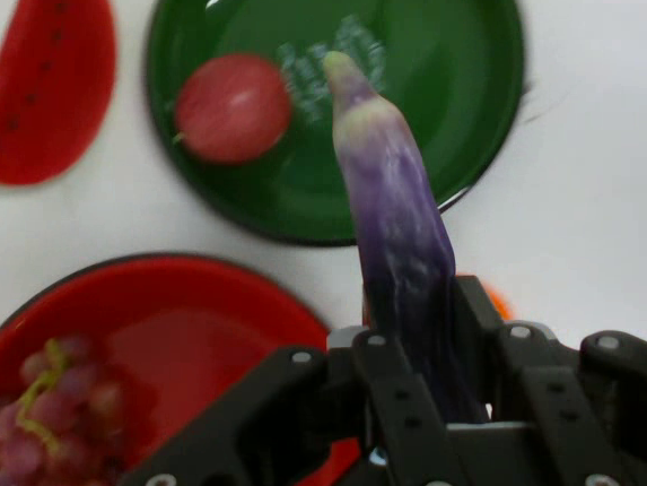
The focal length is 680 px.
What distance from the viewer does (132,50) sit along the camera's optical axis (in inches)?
17.35

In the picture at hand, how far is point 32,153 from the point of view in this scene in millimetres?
377

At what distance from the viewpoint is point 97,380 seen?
37.6 centimetres

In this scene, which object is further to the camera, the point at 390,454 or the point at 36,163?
the point at 36,163

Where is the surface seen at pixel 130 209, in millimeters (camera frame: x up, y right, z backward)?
(21, -120, -425)

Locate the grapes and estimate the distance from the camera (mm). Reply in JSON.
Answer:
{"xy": [49, 441], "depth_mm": 340}

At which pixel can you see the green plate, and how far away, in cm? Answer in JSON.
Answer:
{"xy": [449, 103], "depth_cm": 41.1}

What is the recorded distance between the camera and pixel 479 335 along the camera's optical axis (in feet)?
0.522

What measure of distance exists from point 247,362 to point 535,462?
0.991 ft

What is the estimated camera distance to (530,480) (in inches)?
4.06

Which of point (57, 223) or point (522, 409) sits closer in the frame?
point (522, 409)

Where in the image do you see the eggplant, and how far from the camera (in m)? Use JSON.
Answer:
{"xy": [395, 227], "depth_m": 0.190}

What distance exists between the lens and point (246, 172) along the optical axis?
0.414m

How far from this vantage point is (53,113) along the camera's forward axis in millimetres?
386

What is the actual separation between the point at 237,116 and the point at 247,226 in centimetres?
6.1

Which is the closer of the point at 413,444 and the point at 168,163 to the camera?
the point at 413,444

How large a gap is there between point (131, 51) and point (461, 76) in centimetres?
21.0

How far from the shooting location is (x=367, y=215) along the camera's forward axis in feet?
0.633

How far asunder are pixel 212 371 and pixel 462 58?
0.239 metres

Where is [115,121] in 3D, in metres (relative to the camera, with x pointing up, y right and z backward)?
(0.077, -0.132, -0.434)
